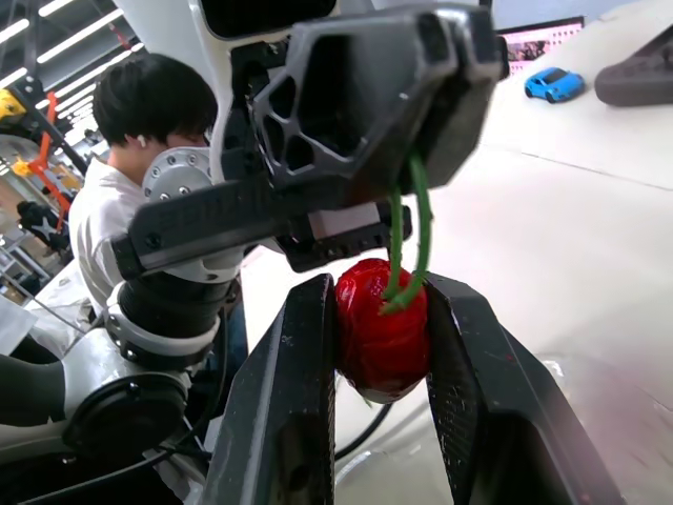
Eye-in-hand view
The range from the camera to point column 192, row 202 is 106 mm.
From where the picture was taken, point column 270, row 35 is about 122 mm away.
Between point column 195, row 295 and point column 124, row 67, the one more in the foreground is point column 195, row 295.
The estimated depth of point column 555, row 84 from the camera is 524 mm.
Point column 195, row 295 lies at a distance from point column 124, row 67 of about 745 mm.
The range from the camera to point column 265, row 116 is 77 mm.
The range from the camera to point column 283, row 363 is 63 mm.
